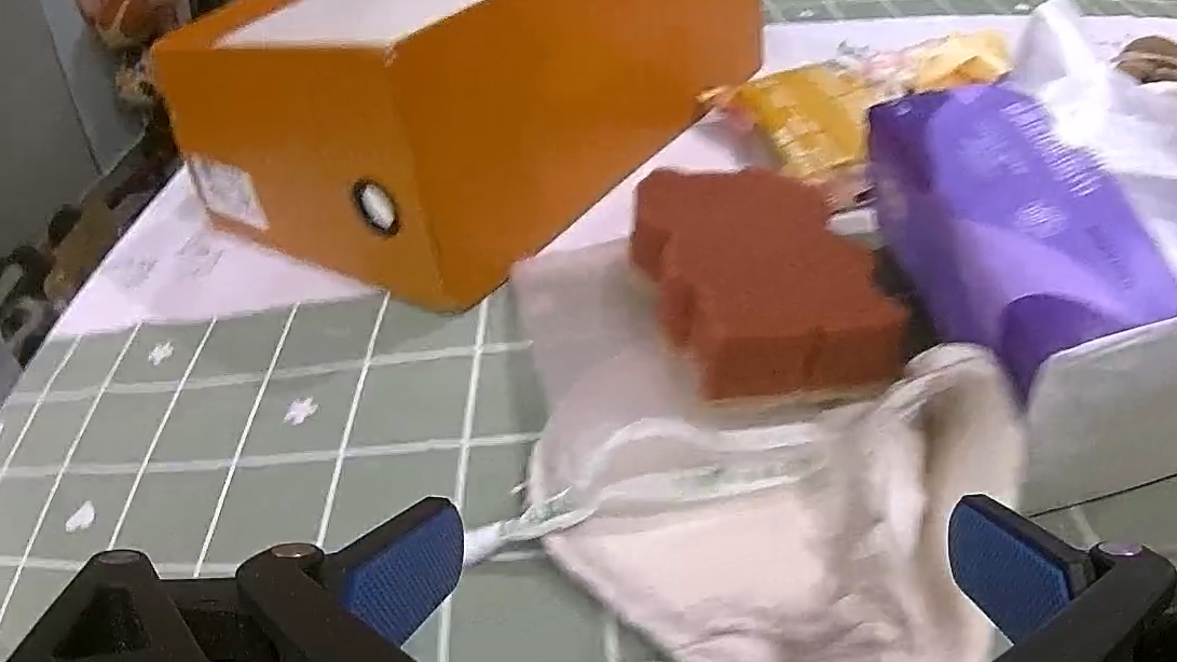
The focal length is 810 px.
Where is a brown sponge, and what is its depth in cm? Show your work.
Pixel: (767, 285)
Edge pixels: (650, 289), (881, 277)
Size in pixels = √((881 − 650)² + (289 − 277)²) = 231 px
True size ≈ 7.4 cm
Depth = focal length × true size / size in pixels = 810 × 7.4 / 231 = 25.9 cm
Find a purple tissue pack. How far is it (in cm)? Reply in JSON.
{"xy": [1058, 220], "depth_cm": 20.9}
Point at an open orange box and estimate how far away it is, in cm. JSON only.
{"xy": [476, 69], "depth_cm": 28.4}
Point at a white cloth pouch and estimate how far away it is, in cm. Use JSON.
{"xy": [789, 554], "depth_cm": 21.3}
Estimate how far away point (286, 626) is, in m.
0.07
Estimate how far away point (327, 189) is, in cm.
30.9
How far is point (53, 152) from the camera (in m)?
1.88
